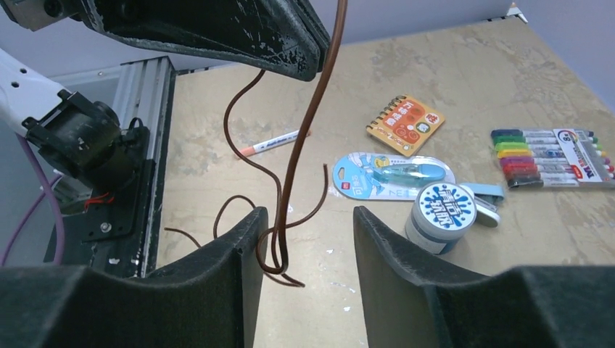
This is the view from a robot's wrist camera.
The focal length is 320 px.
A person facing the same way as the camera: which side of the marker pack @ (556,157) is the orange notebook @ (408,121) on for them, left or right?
Left.
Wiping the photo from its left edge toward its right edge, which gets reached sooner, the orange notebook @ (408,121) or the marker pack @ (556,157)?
The orange notebook.
